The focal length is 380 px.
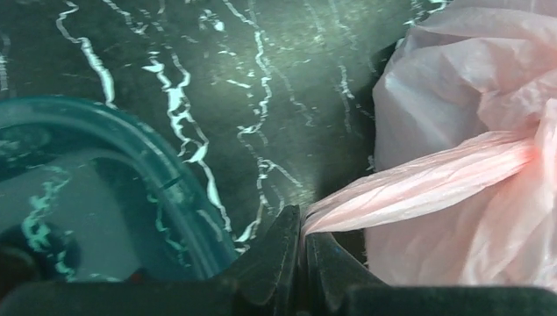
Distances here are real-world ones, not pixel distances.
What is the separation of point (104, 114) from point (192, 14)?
11.8cm

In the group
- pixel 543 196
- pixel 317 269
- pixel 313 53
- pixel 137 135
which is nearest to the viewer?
pixel 317 269

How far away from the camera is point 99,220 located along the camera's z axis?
0.298 m

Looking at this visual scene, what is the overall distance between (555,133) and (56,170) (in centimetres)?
31.4

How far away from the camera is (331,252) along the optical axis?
9.6 cm

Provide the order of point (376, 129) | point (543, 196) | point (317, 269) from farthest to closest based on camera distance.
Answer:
point (376, 129) → point (543, 196) → point (317, 269)

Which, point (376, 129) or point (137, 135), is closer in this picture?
point (137, 135)

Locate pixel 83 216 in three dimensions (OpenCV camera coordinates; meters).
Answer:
(-0.147, 0.045, 0.297)

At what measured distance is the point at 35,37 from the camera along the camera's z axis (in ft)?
0.929

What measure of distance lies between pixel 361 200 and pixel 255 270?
52 millimetres

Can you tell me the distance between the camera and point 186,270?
30.6 centimetres

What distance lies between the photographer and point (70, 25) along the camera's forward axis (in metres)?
0.284

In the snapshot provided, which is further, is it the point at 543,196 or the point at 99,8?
the point at 99,8

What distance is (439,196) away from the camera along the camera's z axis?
0.428 feet

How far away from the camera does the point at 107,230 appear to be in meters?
0.299

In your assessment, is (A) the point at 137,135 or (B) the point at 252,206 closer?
(A) the point at 137,135

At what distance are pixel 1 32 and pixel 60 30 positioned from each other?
0.038m

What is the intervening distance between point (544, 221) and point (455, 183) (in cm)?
5.3

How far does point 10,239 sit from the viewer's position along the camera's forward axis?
0.963 feet

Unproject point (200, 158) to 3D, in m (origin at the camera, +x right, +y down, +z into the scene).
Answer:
(-0.060, 0.001, 0.301)

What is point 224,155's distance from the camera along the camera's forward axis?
0.993 feet

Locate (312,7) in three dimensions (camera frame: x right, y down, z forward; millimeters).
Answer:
(27, -117, 298)

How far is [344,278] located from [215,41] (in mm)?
251
